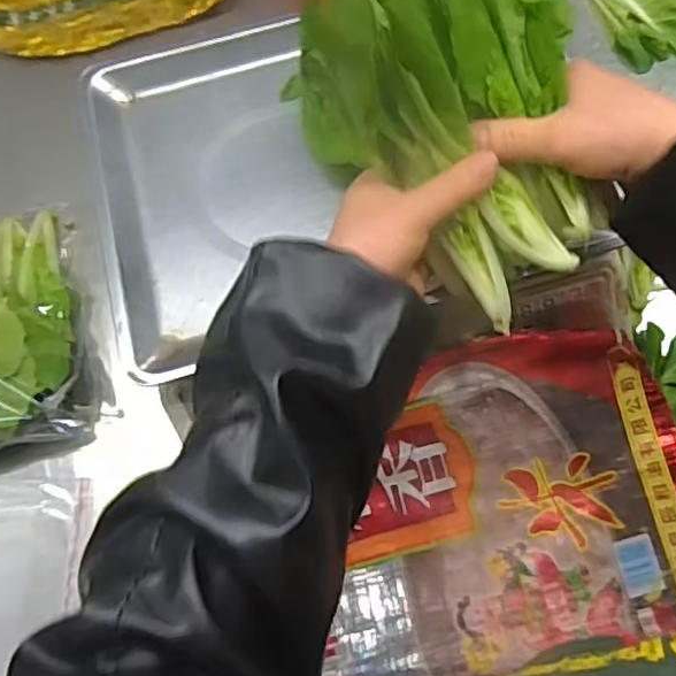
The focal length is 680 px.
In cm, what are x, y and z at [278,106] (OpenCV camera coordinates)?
(-3.8, -16.9, 50.1)

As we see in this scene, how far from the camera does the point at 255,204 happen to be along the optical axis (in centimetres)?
48.9

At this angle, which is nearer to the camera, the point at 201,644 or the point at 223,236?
the point at 201,644

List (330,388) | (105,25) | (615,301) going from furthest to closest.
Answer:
(105,25) > (615,301) > (330,388)

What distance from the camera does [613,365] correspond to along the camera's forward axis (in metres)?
0.460

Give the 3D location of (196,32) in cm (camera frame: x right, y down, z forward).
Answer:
(-12.0, -27.4, 62.9)

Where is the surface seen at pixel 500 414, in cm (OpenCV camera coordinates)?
(12.0, 5.4, 48.0)

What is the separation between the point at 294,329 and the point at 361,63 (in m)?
0.142

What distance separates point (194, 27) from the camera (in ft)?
2.082

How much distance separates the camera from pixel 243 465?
323mm

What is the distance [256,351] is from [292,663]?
140mm

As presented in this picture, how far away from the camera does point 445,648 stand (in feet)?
1.538

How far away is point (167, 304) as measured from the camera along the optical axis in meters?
0.471

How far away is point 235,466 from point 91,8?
534mm

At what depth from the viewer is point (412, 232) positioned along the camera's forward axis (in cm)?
35.0

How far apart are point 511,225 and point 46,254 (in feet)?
1.316

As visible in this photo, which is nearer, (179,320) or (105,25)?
(179,320)

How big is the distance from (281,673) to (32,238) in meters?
0.430

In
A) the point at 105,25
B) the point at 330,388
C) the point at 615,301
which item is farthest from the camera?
the point at 105,25

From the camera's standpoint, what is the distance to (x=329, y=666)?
0.476 meters

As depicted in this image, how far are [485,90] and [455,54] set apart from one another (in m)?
0.024

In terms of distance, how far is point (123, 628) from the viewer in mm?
296

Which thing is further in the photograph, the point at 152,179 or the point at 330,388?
the point at 152,179
